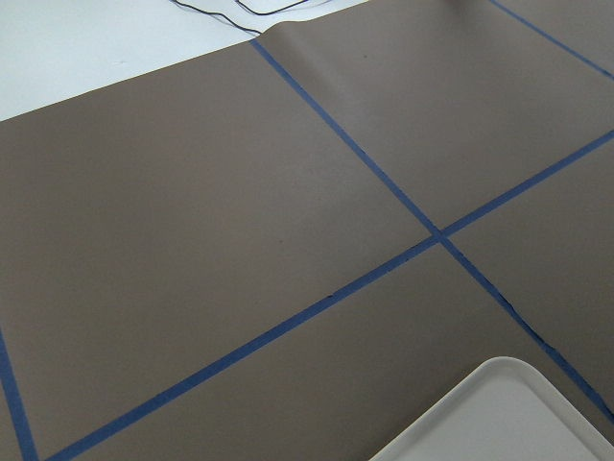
- Let me know the depth of the spot at pixel [301, 267].
A. 132cm B. 43cm C. 63cm D. 91cm
- B
- Depth to the spot at pixel [448, 425], please.
A. 59cm B. 35cm
- B
- Quick one: depth of the spot at pixel [499, 356]?
A. 38cm B. 53cm
- A
